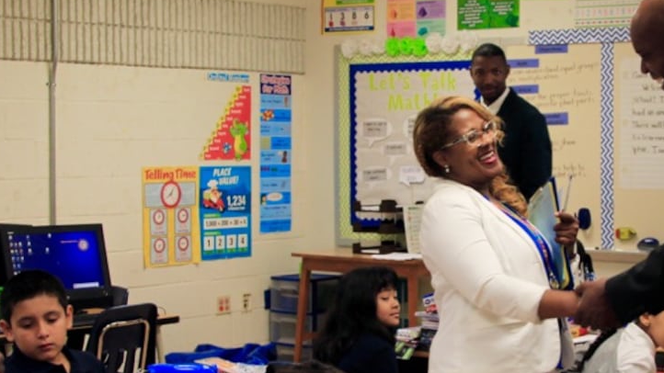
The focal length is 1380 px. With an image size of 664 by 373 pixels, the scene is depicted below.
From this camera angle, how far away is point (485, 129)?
3622 mm

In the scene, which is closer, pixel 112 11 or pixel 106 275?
pixel 106 275

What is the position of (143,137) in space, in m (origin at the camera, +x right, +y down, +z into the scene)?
(-1.09, -0.28, 8.30)

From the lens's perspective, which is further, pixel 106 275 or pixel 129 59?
pixel 129 59

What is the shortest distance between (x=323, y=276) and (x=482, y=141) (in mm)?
5286

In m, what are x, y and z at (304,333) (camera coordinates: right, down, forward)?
(-0.17, 0.91, 8.63)

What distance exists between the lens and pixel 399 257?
8.09 metres

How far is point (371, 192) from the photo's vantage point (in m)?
8.98

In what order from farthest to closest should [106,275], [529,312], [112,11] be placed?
[112,11] > [106,275] > [529,312]

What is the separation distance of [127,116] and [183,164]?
49 centimetres

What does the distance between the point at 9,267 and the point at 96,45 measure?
79.6 inches

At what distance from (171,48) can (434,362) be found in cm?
509

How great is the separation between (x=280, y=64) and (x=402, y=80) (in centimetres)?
85

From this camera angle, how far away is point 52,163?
308 inches

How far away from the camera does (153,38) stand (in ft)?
27.4

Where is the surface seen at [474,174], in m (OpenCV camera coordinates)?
(0.37, -0.03, 3.62)

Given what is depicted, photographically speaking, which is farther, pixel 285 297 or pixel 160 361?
pixel 285 297

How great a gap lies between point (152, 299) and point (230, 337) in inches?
26.7

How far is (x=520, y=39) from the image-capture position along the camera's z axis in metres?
8.18

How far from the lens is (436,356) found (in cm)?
368

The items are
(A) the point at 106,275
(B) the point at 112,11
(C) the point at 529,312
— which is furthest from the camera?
(B) the point at 112,11

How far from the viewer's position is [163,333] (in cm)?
836

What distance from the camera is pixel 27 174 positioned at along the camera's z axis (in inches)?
303
